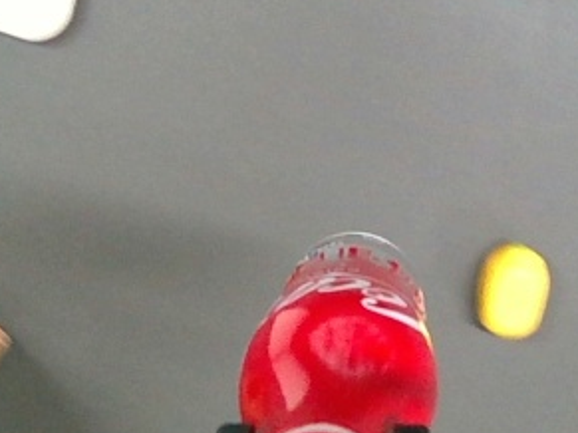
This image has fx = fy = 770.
please estimate depth for the surface at <561, 195>
Answer in cm. Round it.

64

please estimate depth for the surface at <370, 183>
Answer in cm. Round it.

65

please estimate depth for the surface at <283, 112>
Answer in cm. Round it.

65

please estimate depth for the surface at <64, 92>
Answer in cm. Round it.

67

